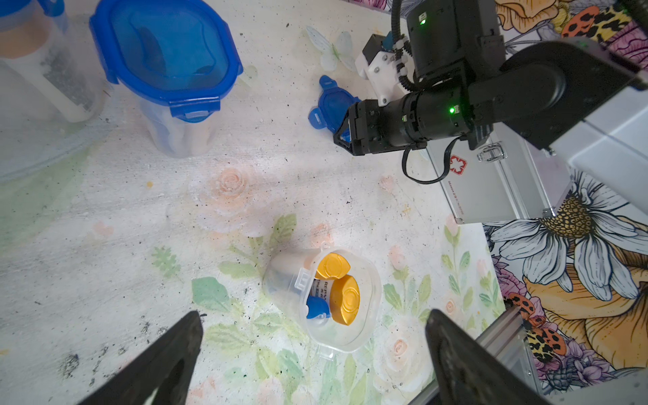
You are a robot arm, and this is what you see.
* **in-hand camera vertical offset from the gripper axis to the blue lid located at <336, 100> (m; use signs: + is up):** +0.049
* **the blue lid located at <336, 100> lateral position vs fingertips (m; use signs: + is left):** -0.034
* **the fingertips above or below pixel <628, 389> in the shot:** above
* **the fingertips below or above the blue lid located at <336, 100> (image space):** below
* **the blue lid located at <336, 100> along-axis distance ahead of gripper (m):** 0.361
